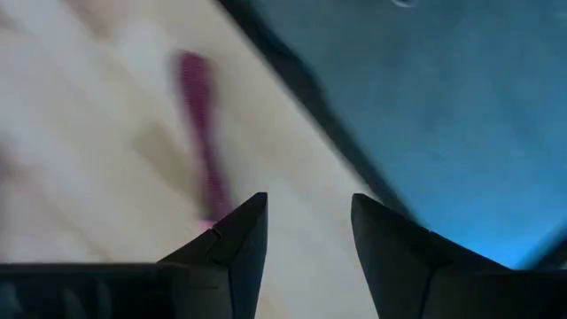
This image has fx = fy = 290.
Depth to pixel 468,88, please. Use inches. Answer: 11.1 in.
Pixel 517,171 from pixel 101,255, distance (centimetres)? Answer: 41.7 cm.
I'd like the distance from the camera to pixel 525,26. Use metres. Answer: 0.281 m.
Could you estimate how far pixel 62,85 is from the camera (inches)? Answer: 9.4 in.
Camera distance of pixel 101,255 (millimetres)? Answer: 256 mm.
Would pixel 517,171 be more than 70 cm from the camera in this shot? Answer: No.
